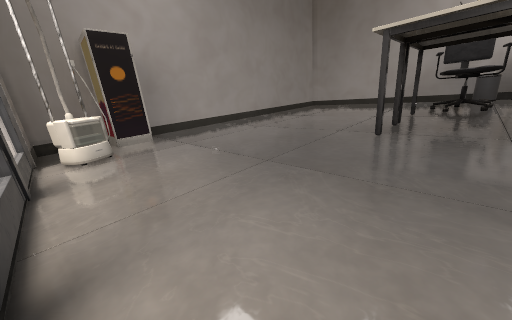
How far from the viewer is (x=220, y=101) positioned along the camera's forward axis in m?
3.315

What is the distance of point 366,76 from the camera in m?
4.235

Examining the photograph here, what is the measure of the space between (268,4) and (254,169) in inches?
150.78

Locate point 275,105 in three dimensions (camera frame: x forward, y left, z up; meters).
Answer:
(4.256, -0.399, 1.114)

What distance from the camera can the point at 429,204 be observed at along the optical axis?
2.207 ft

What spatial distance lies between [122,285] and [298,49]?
4.989 m

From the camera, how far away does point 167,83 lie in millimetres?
2706

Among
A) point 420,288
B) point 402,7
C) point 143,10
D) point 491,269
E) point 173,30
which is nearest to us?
point 420,288

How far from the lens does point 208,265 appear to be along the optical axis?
1.664ft

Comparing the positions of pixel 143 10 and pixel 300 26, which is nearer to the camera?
pixel 143 10

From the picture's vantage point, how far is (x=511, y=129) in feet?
4.776

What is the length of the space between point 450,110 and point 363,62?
7.150 ft

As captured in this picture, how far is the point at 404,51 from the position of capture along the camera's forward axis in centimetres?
174.4

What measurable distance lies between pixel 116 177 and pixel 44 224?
46.1cm

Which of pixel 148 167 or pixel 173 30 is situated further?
pixel 173 30

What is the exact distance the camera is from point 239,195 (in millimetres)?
850

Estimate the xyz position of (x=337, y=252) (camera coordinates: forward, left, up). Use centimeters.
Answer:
(51.1, -20.0, -22.7)

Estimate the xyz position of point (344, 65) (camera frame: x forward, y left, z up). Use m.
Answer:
(4.471, -1.900, 2.029)

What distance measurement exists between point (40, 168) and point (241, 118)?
262.5 cm

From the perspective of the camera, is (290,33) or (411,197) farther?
(290,33)

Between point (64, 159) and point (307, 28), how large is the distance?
4948mm

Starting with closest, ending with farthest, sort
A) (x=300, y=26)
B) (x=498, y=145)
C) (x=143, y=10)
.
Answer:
(x=498, y=145) < (x=143, y=10) < (x=300, y=26)

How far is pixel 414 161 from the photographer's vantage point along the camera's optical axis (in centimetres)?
104.0
